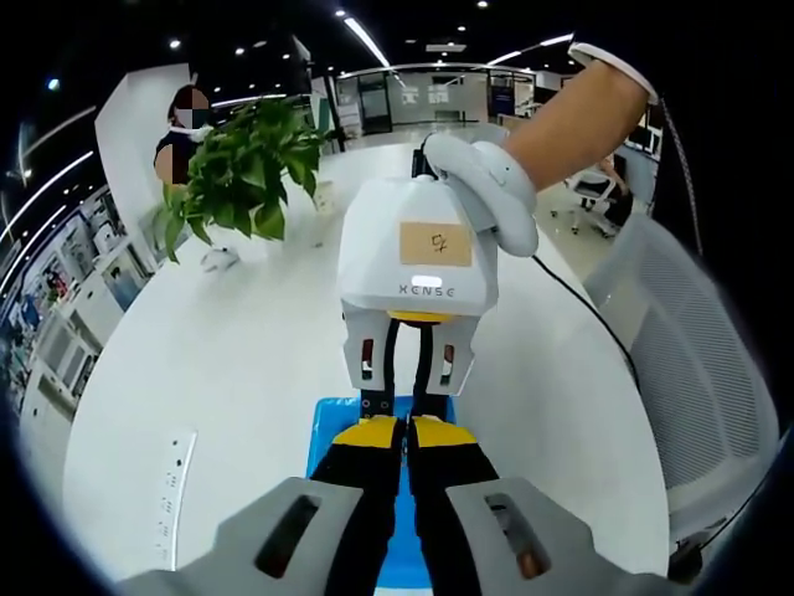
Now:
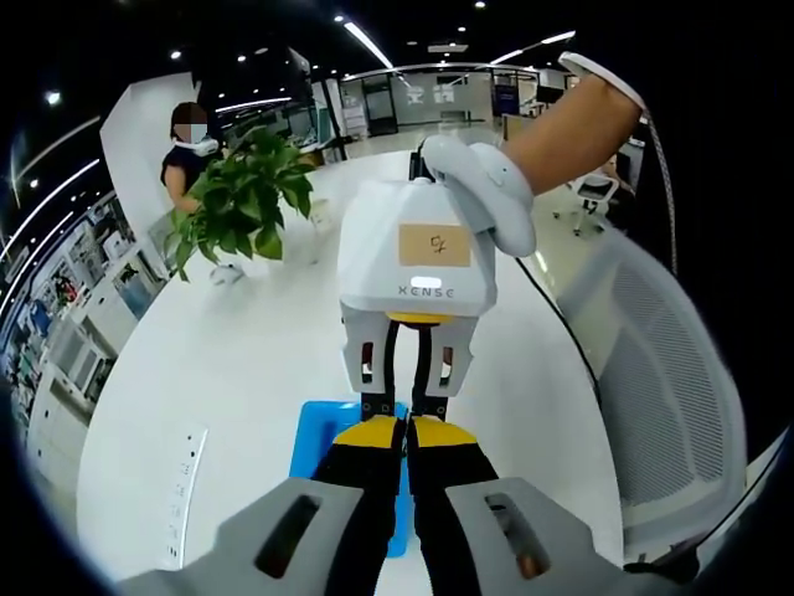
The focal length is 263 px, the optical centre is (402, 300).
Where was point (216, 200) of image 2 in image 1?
[214, 172]
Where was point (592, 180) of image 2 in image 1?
[589, 178]
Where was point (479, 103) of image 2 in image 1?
[474, 104]
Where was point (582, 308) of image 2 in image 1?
[609, 292]
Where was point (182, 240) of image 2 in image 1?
[174, 215]
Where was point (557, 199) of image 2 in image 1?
[555, 198]
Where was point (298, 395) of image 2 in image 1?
[300, 390]
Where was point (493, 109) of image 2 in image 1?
[488, 110]
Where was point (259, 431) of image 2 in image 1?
[259, 434]
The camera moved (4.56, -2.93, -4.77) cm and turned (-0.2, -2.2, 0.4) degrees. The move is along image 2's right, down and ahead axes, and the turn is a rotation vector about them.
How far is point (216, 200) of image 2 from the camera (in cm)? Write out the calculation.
Match in image 1: (214, 172)
Lens distortion: too large to triangulate
Estimated depth ≈ 39.1 cm
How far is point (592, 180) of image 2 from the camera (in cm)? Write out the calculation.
Match in image 1: (589, 178)
Lens distortion: too large to triangulate
Estimated depth ≈ 144.0 cm
